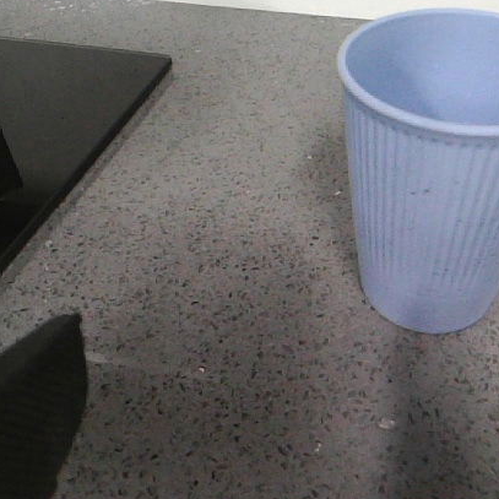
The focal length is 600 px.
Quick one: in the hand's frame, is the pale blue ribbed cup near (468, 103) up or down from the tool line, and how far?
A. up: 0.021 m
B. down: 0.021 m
A
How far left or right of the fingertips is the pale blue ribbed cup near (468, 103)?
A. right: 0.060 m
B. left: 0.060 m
A
